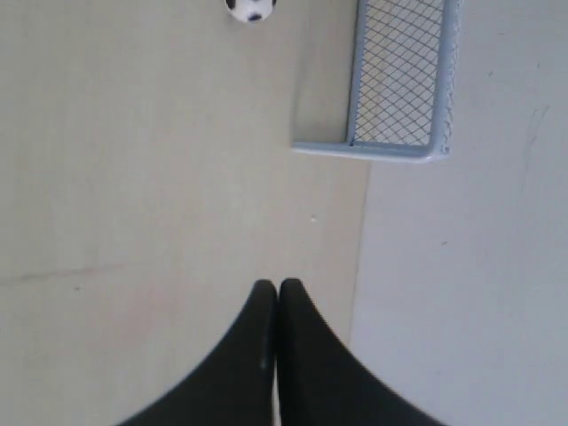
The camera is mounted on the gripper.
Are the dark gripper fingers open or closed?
Nearly closed

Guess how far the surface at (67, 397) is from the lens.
9.9 inches

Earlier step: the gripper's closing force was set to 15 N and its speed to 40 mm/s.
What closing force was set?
The closing force was set to 15 N.

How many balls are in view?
One

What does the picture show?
A dark two-fingered gripper points over a pale surface with a small black-and-white ball and a grey-framed toy goal with netting near the top.

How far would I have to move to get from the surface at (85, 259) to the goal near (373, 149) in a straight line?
7.9 inches

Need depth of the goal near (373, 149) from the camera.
12.5 inches

